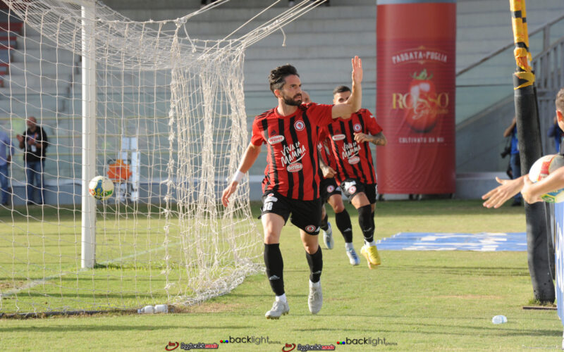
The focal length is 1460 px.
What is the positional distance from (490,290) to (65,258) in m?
7.69

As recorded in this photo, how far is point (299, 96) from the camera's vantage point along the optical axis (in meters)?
11.5

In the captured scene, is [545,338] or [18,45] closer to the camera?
[545,338]

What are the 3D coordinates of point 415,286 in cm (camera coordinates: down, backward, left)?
(112, -1477, -135)

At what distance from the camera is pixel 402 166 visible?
1460 inches

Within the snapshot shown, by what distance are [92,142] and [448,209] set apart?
16995mm

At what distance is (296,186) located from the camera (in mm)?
11578

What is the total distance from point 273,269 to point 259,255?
26.6 feet

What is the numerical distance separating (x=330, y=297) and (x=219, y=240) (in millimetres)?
6228

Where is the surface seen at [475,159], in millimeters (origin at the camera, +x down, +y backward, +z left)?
(-450, -39656, -5256)

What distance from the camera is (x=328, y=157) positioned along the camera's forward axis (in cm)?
1762

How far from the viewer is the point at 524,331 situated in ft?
34.6

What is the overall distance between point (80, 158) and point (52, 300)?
22.5m

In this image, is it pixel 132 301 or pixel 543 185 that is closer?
pixel 543 185

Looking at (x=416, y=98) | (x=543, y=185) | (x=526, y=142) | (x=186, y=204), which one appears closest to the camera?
(x=543, y=185)

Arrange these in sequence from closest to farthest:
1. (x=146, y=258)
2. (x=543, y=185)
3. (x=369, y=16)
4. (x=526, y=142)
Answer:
(x=543, y=185), (x=526, y=142), (x=146, y=258), (x=369, y=16)

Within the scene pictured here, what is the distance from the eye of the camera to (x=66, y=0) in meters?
17.0

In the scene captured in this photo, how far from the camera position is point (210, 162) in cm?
1614

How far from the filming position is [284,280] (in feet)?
51.6

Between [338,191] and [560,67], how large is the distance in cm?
2010

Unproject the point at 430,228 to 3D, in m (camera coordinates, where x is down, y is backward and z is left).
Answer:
(0.95, -26.41, -2.68)

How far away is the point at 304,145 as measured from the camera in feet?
38.2

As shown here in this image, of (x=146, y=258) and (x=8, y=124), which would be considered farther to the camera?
(x=8, y=124)
